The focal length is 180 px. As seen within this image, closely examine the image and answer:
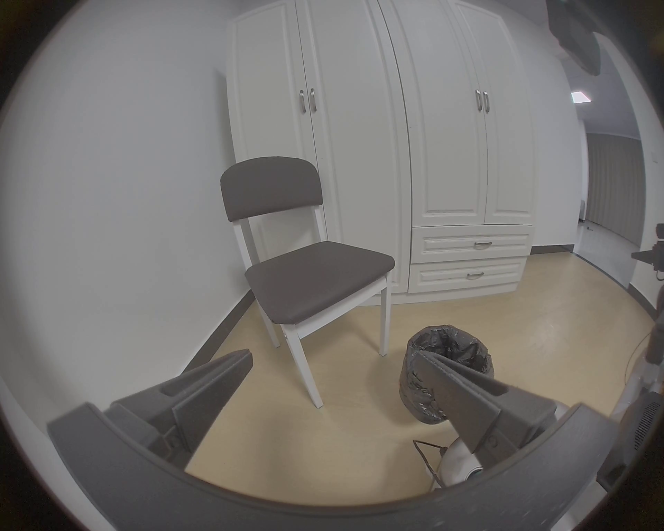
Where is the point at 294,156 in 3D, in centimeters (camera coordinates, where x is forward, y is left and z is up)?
(70.6, 16.4, 48.2)

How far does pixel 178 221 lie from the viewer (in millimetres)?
630

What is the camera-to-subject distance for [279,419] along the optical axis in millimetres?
482

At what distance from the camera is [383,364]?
25.55 inches

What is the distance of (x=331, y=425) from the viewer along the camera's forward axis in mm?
458

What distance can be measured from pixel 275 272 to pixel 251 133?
2.218 feet

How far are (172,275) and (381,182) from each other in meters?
0.975

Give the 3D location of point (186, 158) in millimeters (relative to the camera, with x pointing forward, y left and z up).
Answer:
(630, 697, 517)

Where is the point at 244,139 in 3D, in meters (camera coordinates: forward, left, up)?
(0.683, 0.408, 0.598)

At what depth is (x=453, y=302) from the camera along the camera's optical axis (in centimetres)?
90.8

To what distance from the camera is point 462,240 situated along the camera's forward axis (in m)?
0.758

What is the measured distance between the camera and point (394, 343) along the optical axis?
741 millimetres

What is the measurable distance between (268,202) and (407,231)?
0.618 m

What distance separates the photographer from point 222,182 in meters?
0.502

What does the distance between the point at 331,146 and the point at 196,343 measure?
3.519ft

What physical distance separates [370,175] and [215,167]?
0.874 metres

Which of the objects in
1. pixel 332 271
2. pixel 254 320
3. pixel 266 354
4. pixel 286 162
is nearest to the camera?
pixel 332 271

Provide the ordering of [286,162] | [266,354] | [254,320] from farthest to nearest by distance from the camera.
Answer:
1. [254,320]
2. [266,354]
3. [286,162]

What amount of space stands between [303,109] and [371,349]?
1081 mm

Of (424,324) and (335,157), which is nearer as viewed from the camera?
(335,157)

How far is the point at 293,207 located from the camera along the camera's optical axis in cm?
67.7

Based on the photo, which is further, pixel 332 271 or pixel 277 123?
pixel 277 123

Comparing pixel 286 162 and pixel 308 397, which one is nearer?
pixel 308 397
